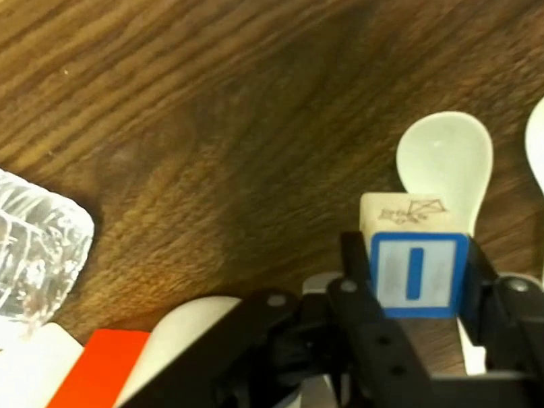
The surface at (278, 208) appears at a camera distance of 22.0 centimeters.
Of the surface at (173, 84) and the surface at (227, 247), nearest the camera position is the surface at (173, 84).
The distance from the camera to the surface at (175, 219) comes out to 23.0 centimeters.
